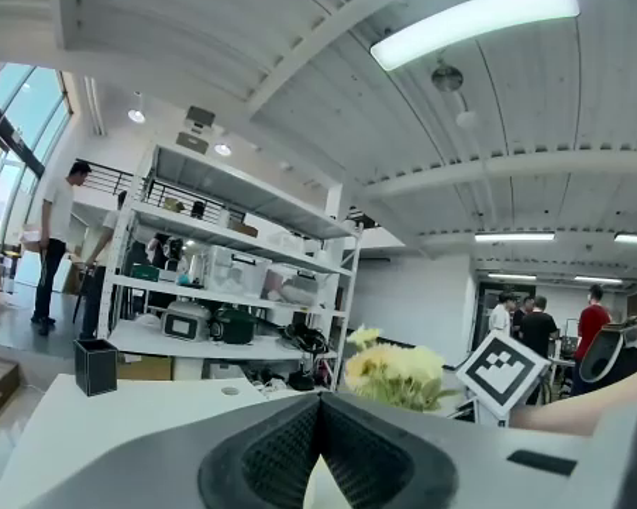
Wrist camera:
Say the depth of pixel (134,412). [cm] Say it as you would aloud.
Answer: Thirty centimetres
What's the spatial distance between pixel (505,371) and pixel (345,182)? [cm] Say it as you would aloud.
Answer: Two hundred eighty-nine centimetres
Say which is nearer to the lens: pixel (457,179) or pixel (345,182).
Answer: Pixel (457,179)
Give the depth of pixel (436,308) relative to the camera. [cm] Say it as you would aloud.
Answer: Four hundred sixty-one centimetres
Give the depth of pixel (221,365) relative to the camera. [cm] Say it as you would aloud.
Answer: One hundred fifty centimetres
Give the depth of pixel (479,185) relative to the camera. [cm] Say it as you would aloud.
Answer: Two hundred thirty-six centimetres
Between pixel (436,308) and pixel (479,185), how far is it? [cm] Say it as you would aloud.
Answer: Three hundred twenty-two centimetres
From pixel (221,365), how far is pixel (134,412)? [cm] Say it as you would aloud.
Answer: One hundred thirty-eight centimetres
